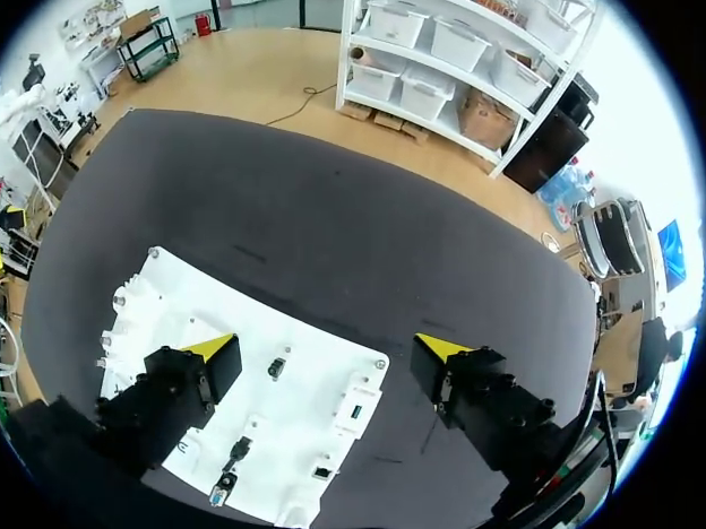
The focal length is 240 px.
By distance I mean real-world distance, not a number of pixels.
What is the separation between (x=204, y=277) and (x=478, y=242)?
326 millimetres

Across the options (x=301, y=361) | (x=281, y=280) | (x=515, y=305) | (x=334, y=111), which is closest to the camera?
(x=301, y=361)

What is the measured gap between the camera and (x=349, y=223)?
26.2 centimetres

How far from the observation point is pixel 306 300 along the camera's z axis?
0.759 feet

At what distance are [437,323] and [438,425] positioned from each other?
4.69 inches

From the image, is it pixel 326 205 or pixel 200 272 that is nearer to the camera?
pixel 200 272

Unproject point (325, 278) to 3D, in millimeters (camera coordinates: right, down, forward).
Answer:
(-28, 14, 241)

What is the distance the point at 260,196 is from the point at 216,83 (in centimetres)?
195.1

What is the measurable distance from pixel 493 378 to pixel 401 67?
4.720 ft

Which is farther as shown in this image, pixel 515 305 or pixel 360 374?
pixel 515 305

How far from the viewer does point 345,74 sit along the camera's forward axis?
1.006 meters

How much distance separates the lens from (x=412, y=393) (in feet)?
0.713

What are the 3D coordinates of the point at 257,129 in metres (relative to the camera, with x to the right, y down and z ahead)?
(-0.136, -0.196, 0.287)

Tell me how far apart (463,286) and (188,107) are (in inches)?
78.28

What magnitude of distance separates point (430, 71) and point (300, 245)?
139.1cm

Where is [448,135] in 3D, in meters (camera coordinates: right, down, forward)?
(0.560, -0.730, 1.147)

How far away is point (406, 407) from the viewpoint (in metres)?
0.212

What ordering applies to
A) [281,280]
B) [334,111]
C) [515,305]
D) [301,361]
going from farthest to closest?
[334,111]
[515,305]
[281,280]
[301,361]

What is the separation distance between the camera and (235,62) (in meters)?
1.372

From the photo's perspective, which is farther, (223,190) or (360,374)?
(223,190)

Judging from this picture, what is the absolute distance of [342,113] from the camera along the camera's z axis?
1.247m

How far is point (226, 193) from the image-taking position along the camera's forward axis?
253 millimetres

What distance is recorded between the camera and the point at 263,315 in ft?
0.701
